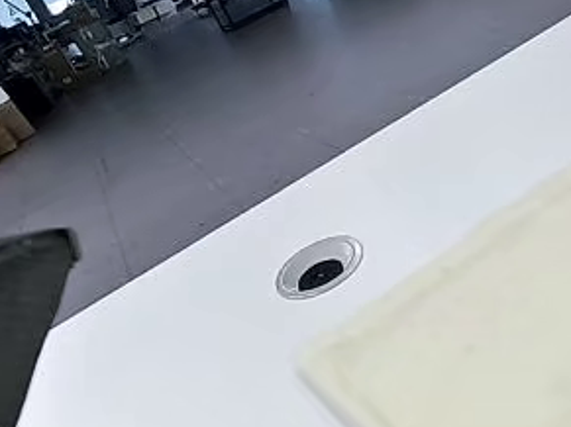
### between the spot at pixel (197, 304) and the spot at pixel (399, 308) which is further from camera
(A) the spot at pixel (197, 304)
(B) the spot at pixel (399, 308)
A

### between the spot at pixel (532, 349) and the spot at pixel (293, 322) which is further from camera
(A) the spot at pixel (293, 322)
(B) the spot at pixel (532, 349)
A

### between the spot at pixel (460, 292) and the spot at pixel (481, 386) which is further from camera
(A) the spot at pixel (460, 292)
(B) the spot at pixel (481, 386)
A

